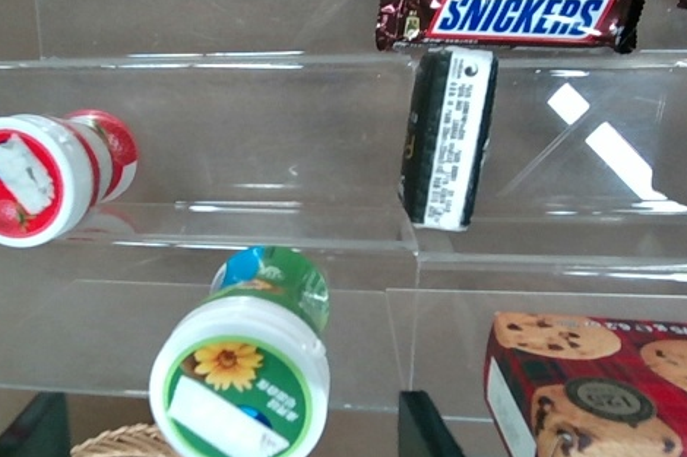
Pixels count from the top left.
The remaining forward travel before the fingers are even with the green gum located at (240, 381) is 11 millimetres.
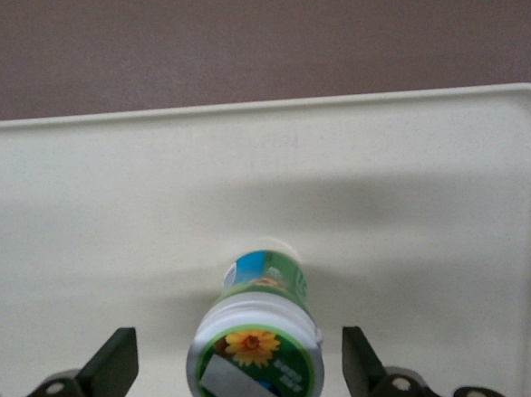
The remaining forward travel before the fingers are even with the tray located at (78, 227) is 66 millimetres.
